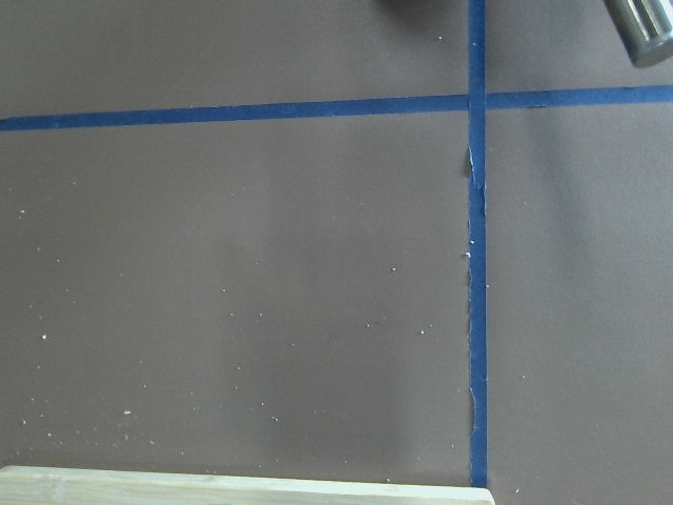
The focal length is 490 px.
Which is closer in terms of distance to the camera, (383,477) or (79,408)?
(383,477)

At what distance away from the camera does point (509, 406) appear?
0.967ft

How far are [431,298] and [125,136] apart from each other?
235mm

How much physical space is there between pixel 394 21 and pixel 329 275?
0.167m

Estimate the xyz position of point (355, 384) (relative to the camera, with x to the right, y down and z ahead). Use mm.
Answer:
(12, 85, 309)

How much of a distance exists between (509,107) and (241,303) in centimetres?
21.0

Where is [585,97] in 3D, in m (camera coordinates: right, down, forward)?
(0.149, -0.093, 0.293)

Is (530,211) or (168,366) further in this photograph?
(168,366)

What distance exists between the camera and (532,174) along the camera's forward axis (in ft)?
0.971

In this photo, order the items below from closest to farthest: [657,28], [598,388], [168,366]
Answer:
[657,28], [598,388], [168,366]

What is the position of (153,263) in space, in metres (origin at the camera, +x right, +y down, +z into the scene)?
(-0.126, 0.009, 0.331)

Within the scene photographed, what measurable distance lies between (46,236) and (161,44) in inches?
6.17

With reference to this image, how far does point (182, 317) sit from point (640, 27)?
0.959ft

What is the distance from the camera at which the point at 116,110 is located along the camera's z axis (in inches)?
13.30

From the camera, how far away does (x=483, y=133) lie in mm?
301

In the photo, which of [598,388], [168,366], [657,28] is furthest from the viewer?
[168,366]

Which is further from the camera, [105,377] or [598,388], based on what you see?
[105,377]

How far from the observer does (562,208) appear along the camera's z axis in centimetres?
29.3

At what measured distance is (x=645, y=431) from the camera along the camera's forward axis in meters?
0.284

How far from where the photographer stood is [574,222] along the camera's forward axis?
0.292 m

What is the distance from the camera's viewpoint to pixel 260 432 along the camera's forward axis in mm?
317

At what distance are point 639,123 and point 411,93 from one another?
136 mm

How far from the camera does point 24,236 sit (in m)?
0.346
